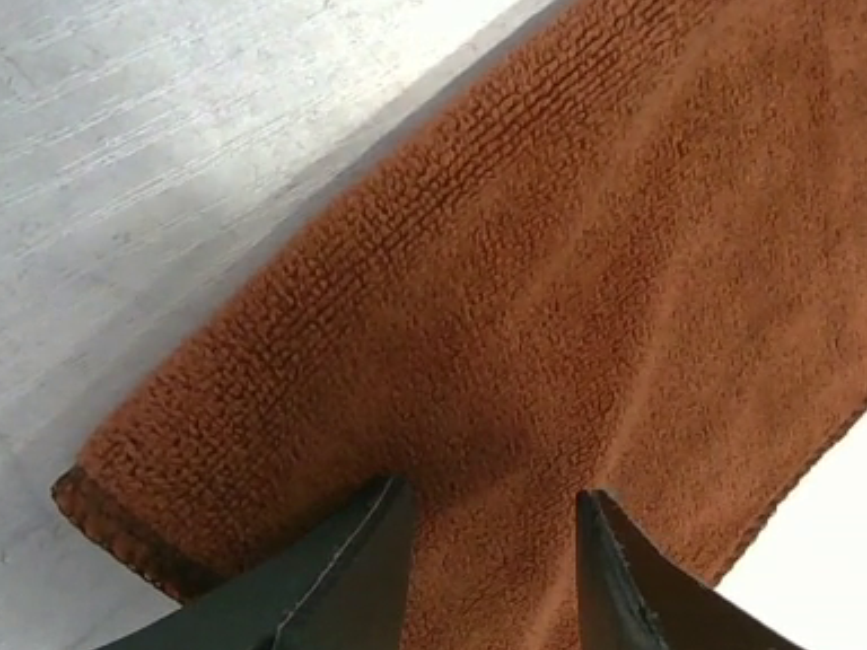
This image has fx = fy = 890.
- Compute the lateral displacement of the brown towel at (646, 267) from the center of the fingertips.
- 2.7cm to the right
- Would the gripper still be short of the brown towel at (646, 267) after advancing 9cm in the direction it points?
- no
